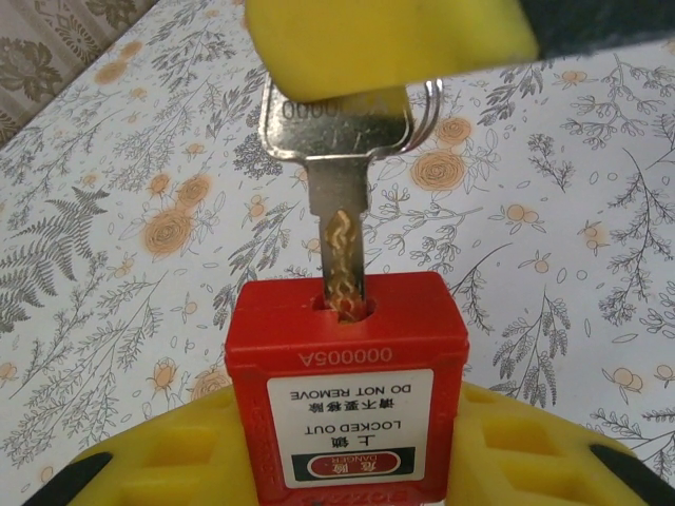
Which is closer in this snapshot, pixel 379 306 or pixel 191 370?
pixel 379 306

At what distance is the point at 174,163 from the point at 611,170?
1.148 ft

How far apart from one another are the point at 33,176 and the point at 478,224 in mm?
427

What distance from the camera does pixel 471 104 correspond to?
0.332 meters

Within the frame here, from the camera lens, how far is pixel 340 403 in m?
0.068

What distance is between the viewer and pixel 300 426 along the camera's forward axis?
0.069 m

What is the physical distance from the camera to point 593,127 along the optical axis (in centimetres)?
29.7

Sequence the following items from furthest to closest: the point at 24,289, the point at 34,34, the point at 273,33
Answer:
the point at 34,34 → the point at 24,289 → the point at 273,33

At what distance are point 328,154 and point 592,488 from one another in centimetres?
5.9

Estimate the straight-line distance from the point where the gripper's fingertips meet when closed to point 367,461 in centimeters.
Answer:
2.0

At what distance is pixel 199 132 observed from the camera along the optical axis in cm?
38.7

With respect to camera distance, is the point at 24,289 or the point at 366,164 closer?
the point at 366,164

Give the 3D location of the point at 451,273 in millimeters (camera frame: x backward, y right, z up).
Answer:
(-265, 72, -13)

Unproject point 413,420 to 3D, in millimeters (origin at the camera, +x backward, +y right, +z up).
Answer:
(-70, 12, -28)

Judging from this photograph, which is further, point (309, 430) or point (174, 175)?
point (174, 175)

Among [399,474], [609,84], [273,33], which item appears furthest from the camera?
[609,84]

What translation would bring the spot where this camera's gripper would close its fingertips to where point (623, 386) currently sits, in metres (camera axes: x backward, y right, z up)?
(-0.121, 0.147, -0.036)

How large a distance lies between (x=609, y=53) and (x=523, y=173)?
14.1 cm

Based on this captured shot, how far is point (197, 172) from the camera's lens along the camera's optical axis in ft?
1.184

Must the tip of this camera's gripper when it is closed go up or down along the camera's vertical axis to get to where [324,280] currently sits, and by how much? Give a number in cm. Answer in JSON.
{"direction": "up", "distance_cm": 3.0}

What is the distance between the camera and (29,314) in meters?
0.323

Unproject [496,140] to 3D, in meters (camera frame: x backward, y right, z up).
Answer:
(-0.310, 0.117, 0.086)

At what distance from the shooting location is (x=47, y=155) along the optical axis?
1.378ft

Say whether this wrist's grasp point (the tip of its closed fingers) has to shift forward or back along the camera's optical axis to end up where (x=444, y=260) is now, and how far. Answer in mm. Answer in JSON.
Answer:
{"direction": "forward", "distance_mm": 177}

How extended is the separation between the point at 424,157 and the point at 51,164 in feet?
1.214

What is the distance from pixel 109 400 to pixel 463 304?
0.241m

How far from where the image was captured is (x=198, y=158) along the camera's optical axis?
0.369 meters
